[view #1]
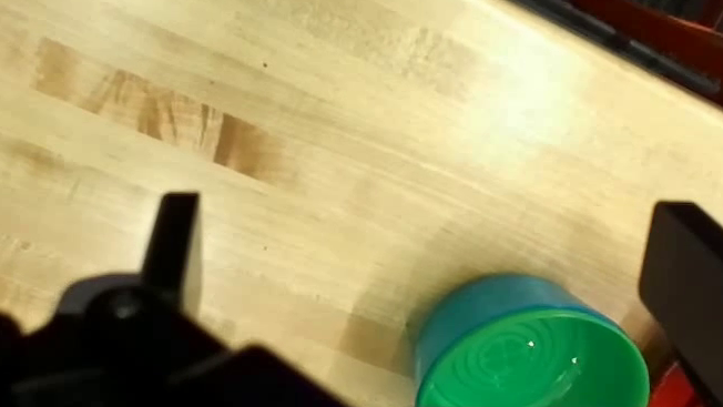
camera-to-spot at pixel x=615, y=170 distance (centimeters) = 43.8
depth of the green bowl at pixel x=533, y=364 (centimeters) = 47.8
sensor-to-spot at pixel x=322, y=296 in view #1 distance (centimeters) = 44.3
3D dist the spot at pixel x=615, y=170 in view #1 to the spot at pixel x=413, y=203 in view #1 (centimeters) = 10.7
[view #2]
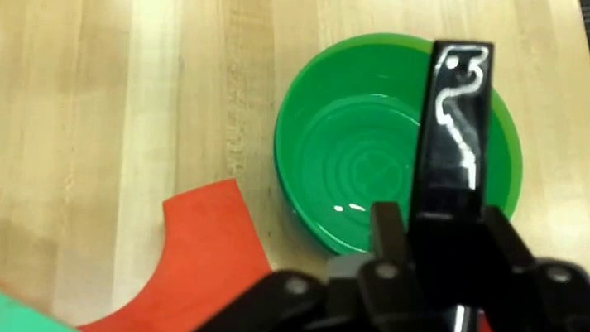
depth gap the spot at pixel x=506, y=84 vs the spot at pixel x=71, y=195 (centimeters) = 6.1
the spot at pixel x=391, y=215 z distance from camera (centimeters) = 15.5
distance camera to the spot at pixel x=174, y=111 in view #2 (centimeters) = 33.3
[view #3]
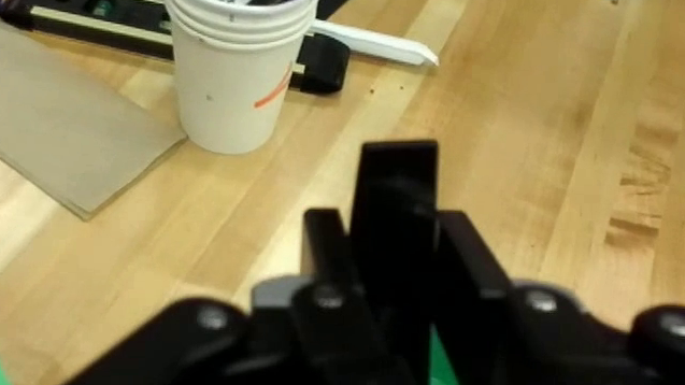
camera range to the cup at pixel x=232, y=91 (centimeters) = 41.1
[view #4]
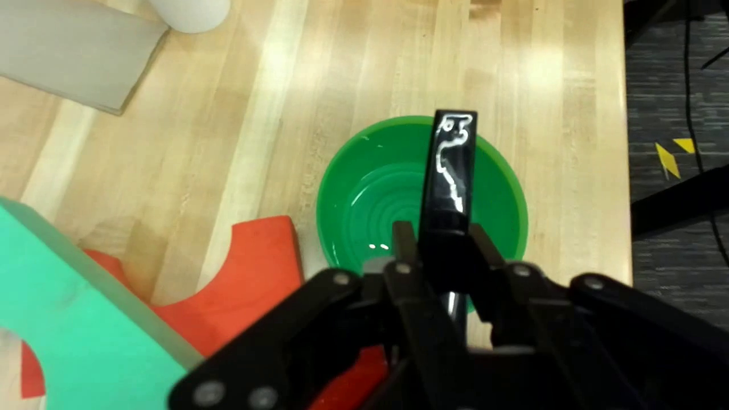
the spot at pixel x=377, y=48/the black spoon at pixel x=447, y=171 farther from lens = spot at pixel x=377, y=48
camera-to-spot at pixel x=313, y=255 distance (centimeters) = 28.5
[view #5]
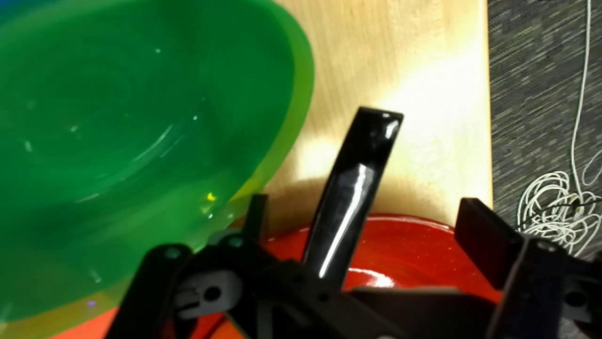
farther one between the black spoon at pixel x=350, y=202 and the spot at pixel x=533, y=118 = spot at pixel x=533, y=118
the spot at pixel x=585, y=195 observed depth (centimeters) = 168.1
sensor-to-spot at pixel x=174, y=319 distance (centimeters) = 8.8
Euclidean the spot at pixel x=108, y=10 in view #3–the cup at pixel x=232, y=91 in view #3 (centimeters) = 15.7
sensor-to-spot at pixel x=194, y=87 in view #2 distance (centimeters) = 34.0
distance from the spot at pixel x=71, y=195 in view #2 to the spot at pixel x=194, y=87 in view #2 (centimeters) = 8.6
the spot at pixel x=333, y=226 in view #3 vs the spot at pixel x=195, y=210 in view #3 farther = spot at pixel x=195, y=210 in view #3
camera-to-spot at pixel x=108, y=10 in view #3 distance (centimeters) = 51.1
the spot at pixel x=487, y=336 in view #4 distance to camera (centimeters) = 27.5
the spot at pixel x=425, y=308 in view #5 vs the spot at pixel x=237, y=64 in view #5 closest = spot at pixel x=425, y=308 in view #5
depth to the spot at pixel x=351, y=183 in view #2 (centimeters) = 32.3
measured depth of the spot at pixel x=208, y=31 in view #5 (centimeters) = 14.1
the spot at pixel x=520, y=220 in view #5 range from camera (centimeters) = 166.5
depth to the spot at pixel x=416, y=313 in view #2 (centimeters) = 10.3
